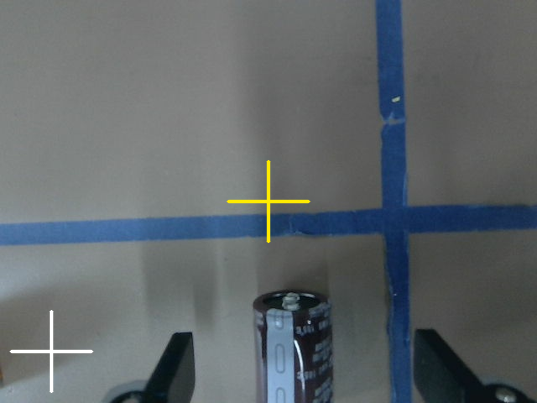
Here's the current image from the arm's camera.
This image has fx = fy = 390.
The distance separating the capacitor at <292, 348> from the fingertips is 28 mm.
